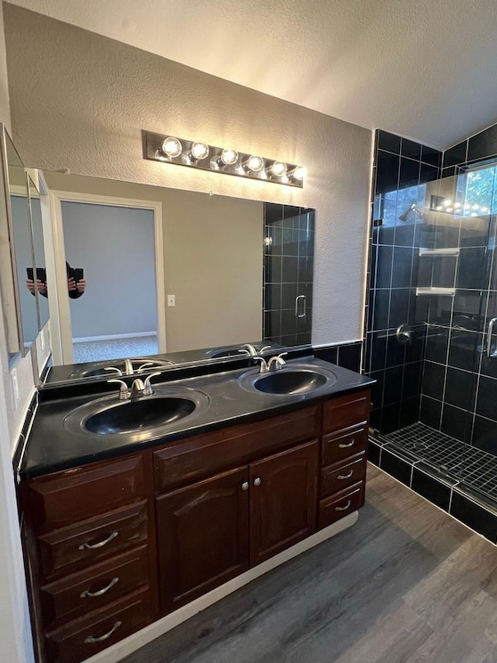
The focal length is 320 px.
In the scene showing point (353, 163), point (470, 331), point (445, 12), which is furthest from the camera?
point (470, 331)

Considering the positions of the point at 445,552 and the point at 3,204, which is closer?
the point at 3,204

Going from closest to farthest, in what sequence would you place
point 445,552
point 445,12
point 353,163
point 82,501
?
point 82,501, point 445,12, point 445,552, point 353,163

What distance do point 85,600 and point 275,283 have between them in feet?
5.33

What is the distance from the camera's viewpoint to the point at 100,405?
1.40 metres

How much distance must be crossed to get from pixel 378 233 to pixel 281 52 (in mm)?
1305

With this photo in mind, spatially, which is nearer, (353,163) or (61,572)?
(61,572)

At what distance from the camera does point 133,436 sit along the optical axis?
3.81 feet

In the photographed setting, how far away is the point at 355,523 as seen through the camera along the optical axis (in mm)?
1900

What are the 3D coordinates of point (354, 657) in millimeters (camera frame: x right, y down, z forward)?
(407, 1230, 1286)

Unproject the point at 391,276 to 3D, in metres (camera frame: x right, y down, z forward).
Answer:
(1.12, -0.44, 2.48)

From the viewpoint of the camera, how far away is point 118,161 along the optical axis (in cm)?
146

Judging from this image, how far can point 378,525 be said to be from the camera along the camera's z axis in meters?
1.89

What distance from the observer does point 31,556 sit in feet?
3.36

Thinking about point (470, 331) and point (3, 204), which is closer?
point (3, 204)

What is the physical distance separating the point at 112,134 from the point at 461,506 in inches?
106

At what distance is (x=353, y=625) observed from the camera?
1.39 m

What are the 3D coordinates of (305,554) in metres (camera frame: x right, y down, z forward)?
(0.29, 1.14, 1.72)

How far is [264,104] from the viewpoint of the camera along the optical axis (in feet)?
5.69

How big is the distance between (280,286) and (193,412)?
999 mm

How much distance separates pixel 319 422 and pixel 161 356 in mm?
859

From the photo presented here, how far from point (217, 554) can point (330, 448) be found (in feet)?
2.24

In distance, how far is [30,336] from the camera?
110 cm
